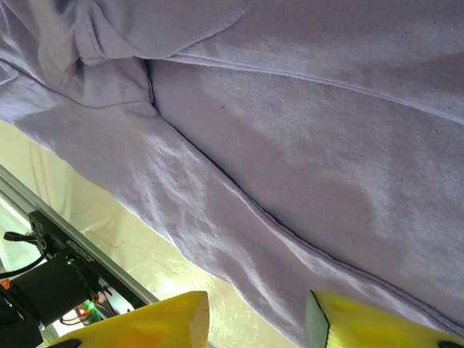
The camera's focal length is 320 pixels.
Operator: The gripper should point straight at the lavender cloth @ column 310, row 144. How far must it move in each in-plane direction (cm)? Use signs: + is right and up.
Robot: 2, 3
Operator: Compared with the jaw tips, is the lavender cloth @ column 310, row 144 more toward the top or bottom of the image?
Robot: top
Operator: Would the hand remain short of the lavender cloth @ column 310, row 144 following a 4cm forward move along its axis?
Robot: yes
